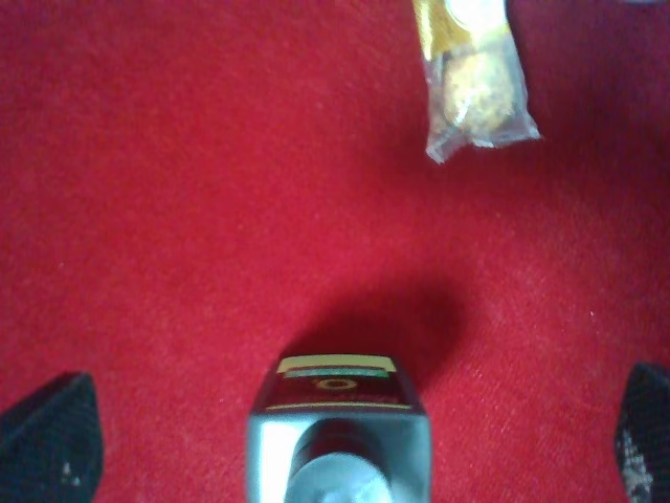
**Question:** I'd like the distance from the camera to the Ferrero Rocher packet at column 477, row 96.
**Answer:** 27.6 cm.

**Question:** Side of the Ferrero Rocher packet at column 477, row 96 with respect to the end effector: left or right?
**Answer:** Right.

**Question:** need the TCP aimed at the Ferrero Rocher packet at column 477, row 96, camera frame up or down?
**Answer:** Up.

